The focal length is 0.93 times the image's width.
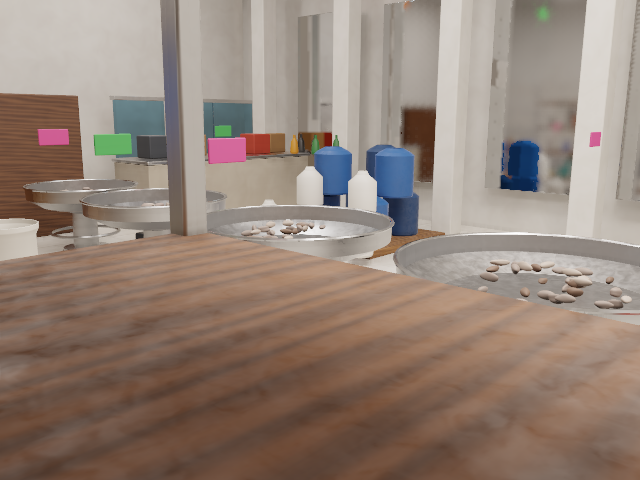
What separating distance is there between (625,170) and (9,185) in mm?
7415

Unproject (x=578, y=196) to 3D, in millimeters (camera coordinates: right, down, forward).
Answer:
(2918, -491, 6764)

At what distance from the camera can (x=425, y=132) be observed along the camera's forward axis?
877.8 cm

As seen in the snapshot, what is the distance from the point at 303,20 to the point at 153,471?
10.43 meters

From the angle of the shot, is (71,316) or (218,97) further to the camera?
(218,97)

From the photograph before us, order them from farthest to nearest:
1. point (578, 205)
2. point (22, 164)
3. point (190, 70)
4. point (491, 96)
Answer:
point (491, 96), point (22, 164), point (578, 205), point (190, 70)

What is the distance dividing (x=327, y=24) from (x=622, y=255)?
713.1 cm

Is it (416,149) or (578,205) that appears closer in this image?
(578,205)

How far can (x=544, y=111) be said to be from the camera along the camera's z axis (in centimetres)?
757.2

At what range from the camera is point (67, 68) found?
29.630 feet

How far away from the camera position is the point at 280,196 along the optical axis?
9.86 meters

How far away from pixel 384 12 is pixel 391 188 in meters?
3.48

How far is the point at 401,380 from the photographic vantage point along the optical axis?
0.47 metres

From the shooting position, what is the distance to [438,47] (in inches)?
332.21

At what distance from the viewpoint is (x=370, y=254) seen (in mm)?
6348

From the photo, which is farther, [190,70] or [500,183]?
[500,183]

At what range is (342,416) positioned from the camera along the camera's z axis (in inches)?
16.17

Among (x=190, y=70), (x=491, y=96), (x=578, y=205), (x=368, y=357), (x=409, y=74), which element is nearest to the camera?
(x=368, y=357)

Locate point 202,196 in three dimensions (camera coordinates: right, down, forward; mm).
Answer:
(-203, -75, 1037)

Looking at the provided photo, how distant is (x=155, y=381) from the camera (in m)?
0.46

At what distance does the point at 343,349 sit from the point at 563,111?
7.70 metres

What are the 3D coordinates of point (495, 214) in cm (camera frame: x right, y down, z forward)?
(247.3, -35.9, 844.3)

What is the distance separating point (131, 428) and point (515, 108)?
810.4cm
